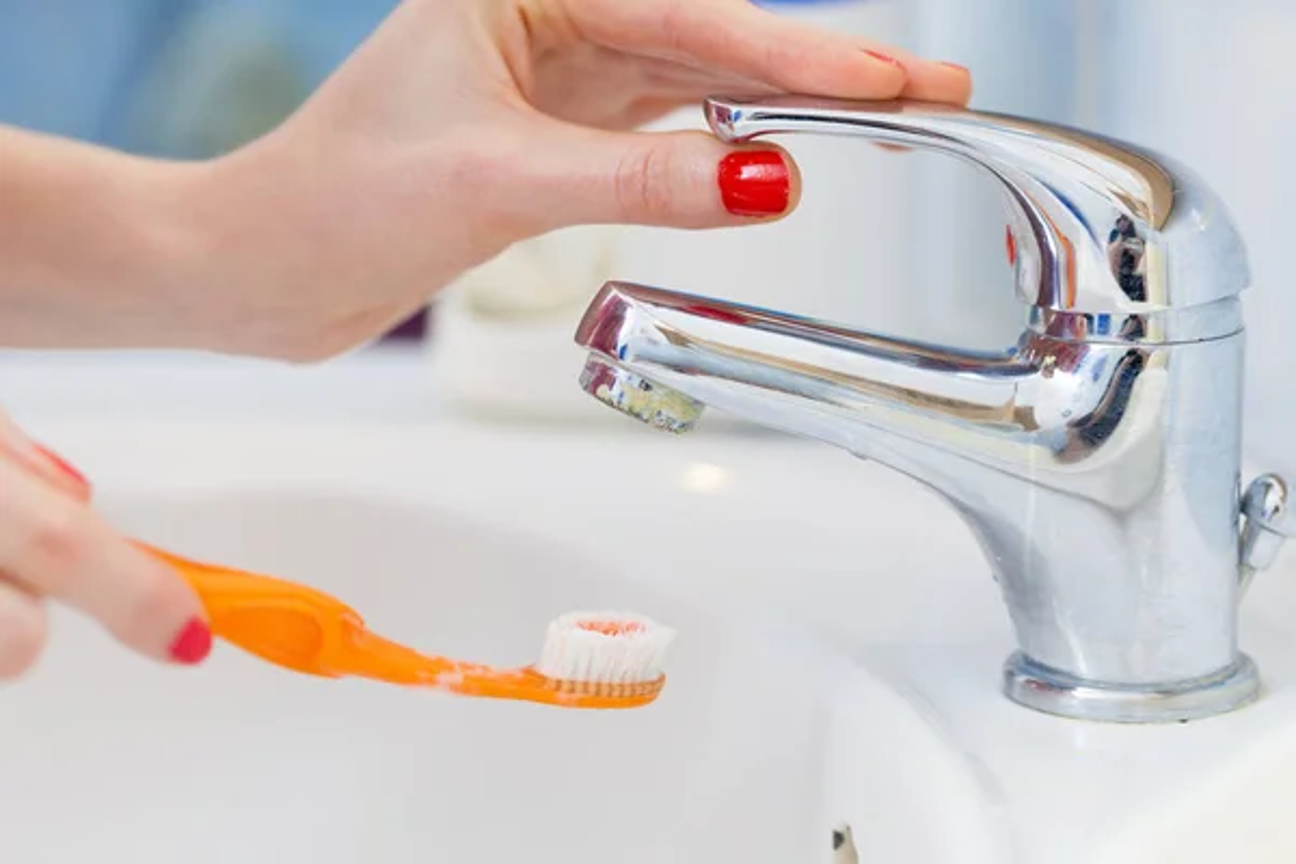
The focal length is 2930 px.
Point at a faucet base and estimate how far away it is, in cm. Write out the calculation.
Location: (1130, 698)
Endpoints: (1005, 692), (1258, 696)
Apparent span = √((1258 - 1005)² + (696 - 692)²) = 253 px
Physical span ≈ 5.0 cm
Depth = focal length × physical span / apparent span = 2930 × 5.0 / 253 = 57.9 cm
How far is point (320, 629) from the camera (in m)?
0.560
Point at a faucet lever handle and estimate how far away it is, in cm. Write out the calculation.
Location: (1053, 199)
Endpoints: (707, 100), (1247, 277)
Apparent span = √((1247 - 707)² + (277 - 100)²) = 568 px
Physical span ≈ 10.9 cm
Depth = focal length × physical span / apparent span = 2930 × 10.9 / 568 = 56.2 cm
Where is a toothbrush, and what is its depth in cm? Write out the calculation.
Location: (363, 653)
Endpoints: (135, 541), (662, 679)
Apparent span = √((662 - 135)² + (679 - 541)²) = 545 px
Physical span ≈ 10.6 cm
Depth = focal length × physical span / apparent span = 2930 × 10.6 / 545 = 57.0 cm
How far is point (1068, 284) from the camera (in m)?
0.565
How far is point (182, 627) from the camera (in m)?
0.509
